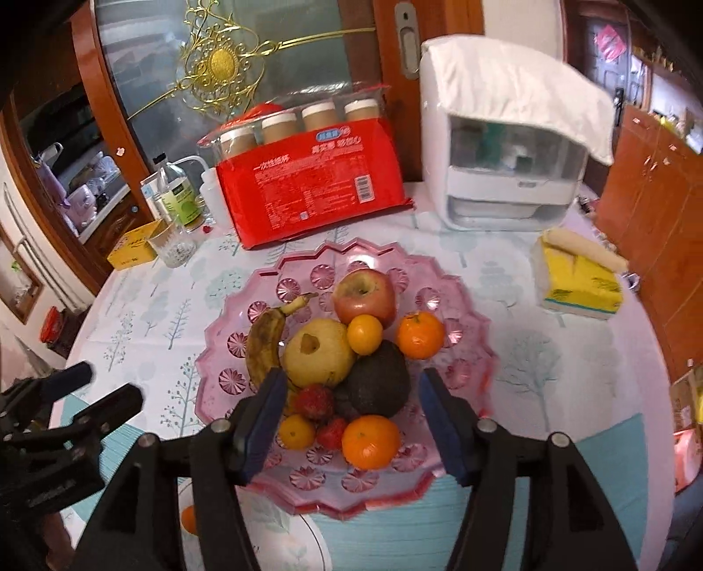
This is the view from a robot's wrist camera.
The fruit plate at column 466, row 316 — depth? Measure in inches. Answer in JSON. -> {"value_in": 9.2}
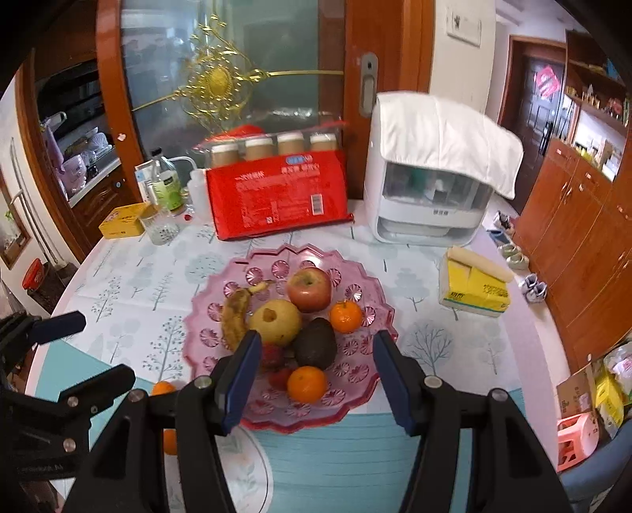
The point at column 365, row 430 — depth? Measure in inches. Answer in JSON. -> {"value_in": 10.1}
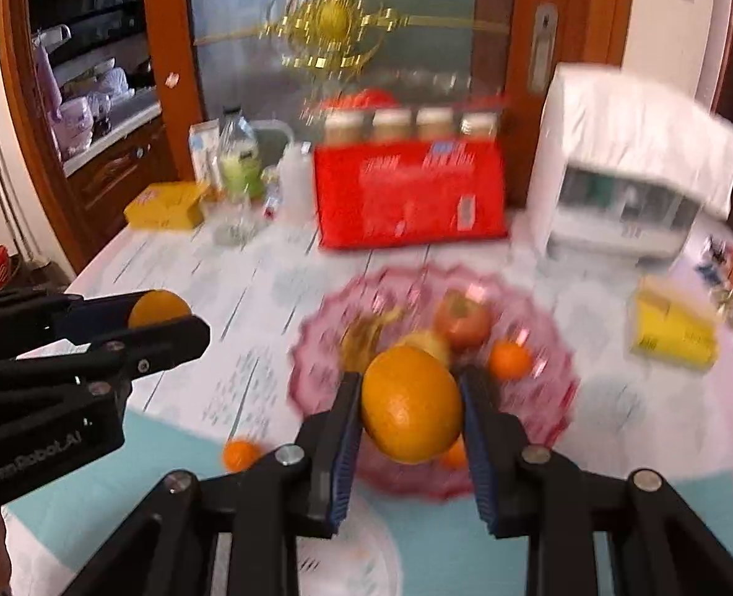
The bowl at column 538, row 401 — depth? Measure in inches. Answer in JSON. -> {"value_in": 12.9}
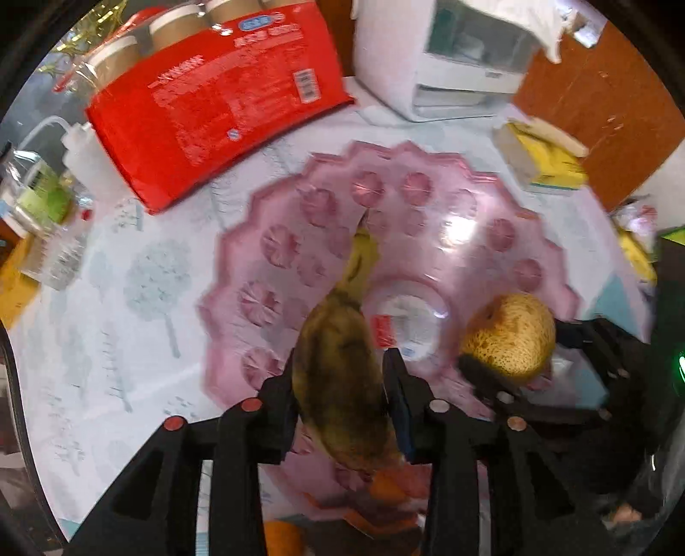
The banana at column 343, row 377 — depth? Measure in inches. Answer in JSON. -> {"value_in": 3.2}
